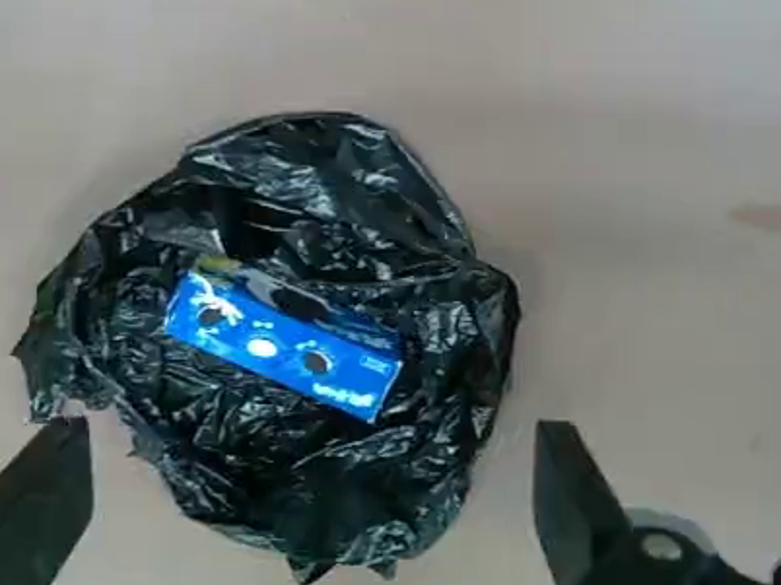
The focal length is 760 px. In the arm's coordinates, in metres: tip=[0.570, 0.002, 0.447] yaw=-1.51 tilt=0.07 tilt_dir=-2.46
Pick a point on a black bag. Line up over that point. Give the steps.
Black bag: pixel (317, 201)
Spot straight below the gripper: (331, 160)
Error right in the image ≈ -0.008 m
Error up in the image ≈ -0.024 m
Image right, in the arm's axes = (cos(yaw), sin(yaw)) = (cos(-1.51), sin(-1.51)) = (0.061, -0.998)
Image up, in the arm's axes = (-sin(yaw), cos(yaw)) = (0.998, 0.061)
Move = error right * image right + error up * image up = -0.008 * (0.061, -0.998) + (-0.024) * (0.998, 0.061) = (-0.024, 0.007) m
Target = tip + move = (0.570, 0.002) + (-0.024, 0.007) = (0.546, 0.009) m
Distance to move = sqrt((-0.024)^2 + 0.007^2) = 0.025 m
Already lined up (within 0.02 m)? 0.025 >= 0.02, so no
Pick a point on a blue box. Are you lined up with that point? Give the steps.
Blue box: pixel (218, 313)
Spot straight below the gripper: (331, 160)
Error right in the image ≈ -0.084 m
Error up in the image ≈ -0.116 m
Image right, in the arm's axes = (cos(yaw), sin(yaw)) = (cos(-1.51), sin(-1.51)) = (0.061, -0.998)
Image up, in the arm's axes = (-sin(yaw), cos(yaw)) = (0.998, 0.061)
Move = error right * image right + error up * image up = -0.084 * (0.061, -0.998) + (-0.116) * (0.998, 0.061) = (-0.121, 0.077) m
Target = tip + move = (0.570, 0.002) + (-0.121, 0.077) = (0.449, 0.079) m
Distance to move = sqrt((-0.121)^2 + 0.077^2) = 0.143 m
Lined up (within 0.02 m)? 0.143 >= 0.02, so no
